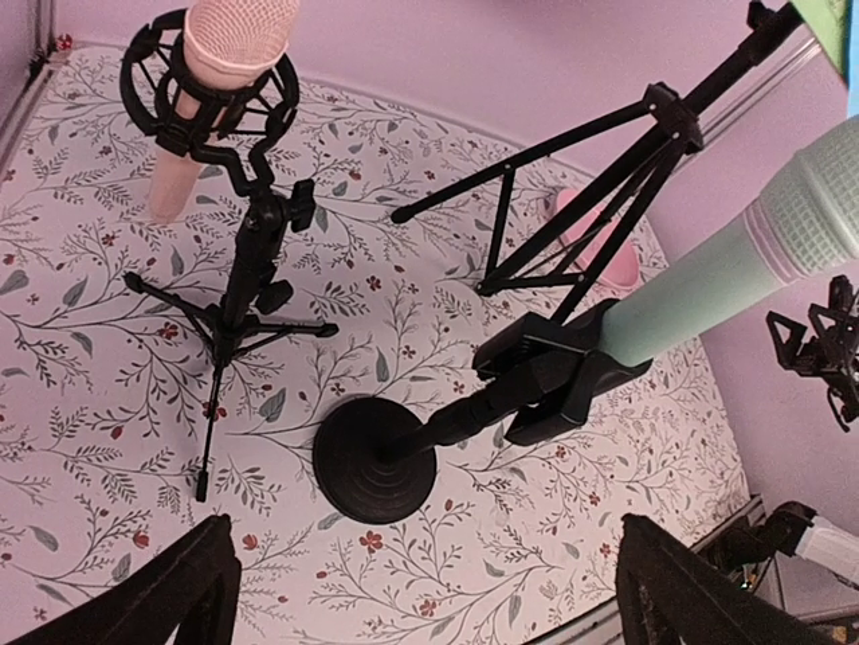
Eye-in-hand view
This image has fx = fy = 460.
**Question:** State the gripper-frame displacement from the fingertips to the microphone @ x=797, y=231.
**Answer:** 12.6 centimetres to the right, 6.2 centimetres up and 5.7 centimetres forward in the hand's frame.

**Question:** whats the distance gripper tips -> the small tripod support @ x=654, y=155
**Answer:** Around 35.8 centimetres to the small tripod support @ x=654, y=155.

